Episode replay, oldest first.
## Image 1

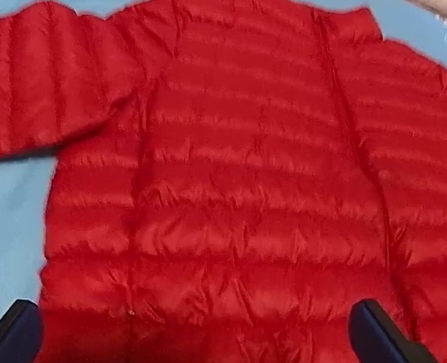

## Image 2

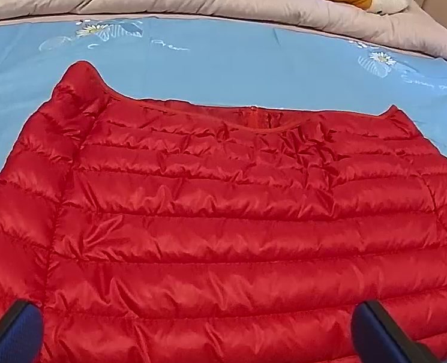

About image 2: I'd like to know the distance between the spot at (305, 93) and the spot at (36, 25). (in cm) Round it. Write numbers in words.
fifty-two centimetres
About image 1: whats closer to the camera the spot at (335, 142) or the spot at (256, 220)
the spot at (256, 220)
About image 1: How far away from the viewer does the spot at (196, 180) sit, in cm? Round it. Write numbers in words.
twenty-two centimetres
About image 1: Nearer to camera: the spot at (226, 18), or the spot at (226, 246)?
the spot at (226, 246)
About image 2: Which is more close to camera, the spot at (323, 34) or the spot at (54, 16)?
the spot at (54, 16)
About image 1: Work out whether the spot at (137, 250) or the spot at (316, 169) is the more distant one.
the spot at (316, 169)
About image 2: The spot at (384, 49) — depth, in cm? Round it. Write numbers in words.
seventy-six centimetres
